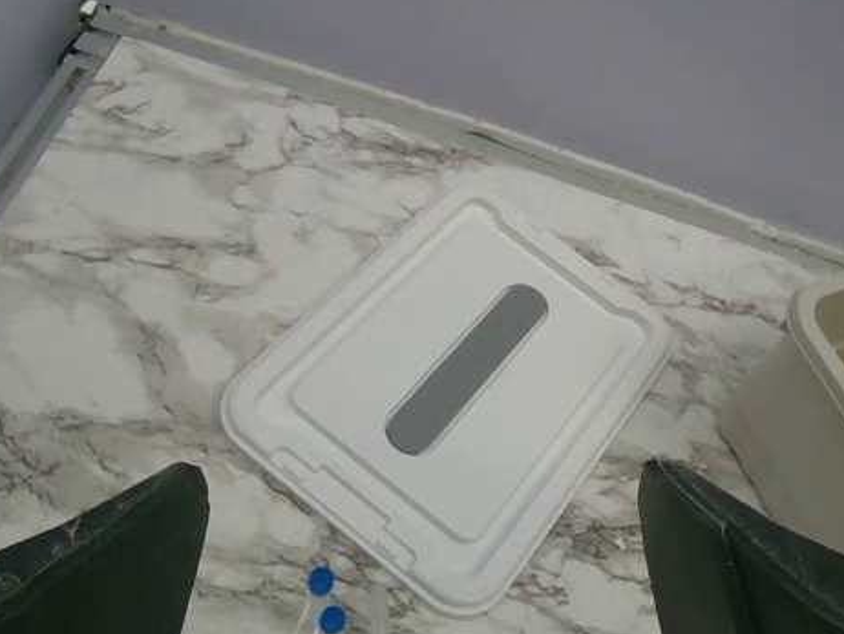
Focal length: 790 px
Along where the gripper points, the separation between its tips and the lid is 0.26 m.
